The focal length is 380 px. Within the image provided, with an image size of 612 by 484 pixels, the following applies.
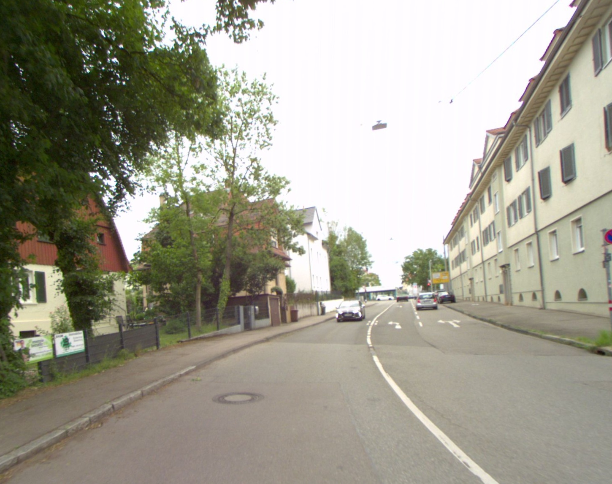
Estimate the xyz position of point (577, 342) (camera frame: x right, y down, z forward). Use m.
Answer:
(7.76, 3.01, 12.08)

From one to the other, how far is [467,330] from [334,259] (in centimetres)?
4057

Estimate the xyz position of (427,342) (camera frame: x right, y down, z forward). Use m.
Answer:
(4.43, 3.82, 14.73)

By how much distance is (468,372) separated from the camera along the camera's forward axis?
28.8ft

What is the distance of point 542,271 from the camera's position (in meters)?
22.9

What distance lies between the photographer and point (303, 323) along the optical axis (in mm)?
28228

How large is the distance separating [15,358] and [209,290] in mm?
13781

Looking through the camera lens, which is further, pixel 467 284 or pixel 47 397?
pixel 467 284

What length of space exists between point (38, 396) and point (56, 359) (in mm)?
1369

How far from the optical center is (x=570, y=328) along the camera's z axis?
1501 centimetres

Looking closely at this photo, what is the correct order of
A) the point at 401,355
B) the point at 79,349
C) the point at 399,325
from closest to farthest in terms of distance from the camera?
the point at 79,349 → the point at 401,355 → the point at 399,325

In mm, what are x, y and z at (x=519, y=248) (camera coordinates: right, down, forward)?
(13479, 706, 27491)

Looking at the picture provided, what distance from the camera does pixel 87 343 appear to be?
27.5 ft

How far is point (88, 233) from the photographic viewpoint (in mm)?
10552

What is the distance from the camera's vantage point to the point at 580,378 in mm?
8209

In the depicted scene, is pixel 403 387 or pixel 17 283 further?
pixel 403 387

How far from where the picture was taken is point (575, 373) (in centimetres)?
866

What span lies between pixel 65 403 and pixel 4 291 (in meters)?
2.24

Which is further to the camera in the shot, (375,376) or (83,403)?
(375,376)

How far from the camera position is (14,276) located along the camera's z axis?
21.6 ft

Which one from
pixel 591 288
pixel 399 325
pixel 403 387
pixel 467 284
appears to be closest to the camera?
pixel 403 387

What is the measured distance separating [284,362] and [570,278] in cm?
1528

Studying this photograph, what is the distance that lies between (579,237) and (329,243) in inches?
1657
